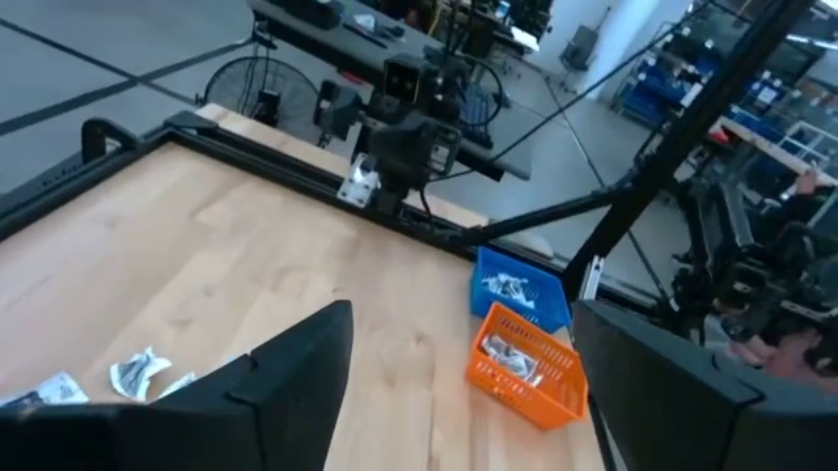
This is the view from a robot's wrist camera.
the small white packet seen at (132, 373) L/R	Left.
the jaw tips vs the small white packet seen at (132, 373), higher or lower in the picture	Higher.
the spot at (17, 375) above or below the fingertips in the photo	Below.
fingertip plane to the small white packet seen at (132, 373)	215 millimeters.
